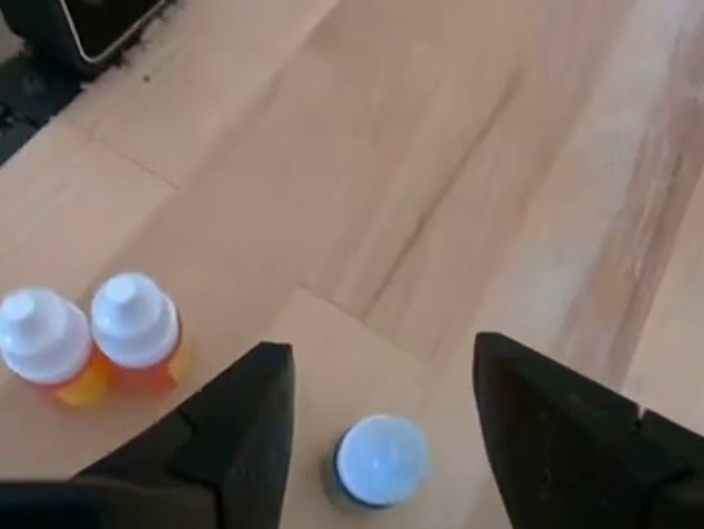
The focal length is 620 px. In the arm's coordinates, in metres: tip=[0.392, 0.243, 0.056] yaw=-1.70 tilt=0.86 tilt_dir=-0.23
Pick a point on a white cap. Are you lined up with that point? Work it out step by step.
White cap: pixel (381, 459)
Spot straight below the gripper: (343, 426)
Gap right in the picture ≈ 0.002 m
Gap up in the picture ≈ -0.015 m
Picture right, in the arm's axes = (cos(yaw), sin(yaw)) = (cos(-1.70), sin(-1.70)) = (-0.129, -0.992)
Picture up, in the arm's axes = (-sin(yaw), cos(yaw)) = (0.992, -0.129)
Move = gap right · picture right + gap up · picture up = 0.002 · (-0.129, -0.992) + (-0.015) · (0.992, -0.129) = (-0.015, 0.000) m
Target = tip + move = (0.392, 0.243) + (-0.015, 0.000) = (0.377, 0.243) m
Distance to move = √((-0.015)² + 0.000²) = 0.015 m
Lined up (within 0.02 m)? 0.015 < 0.02, so yes
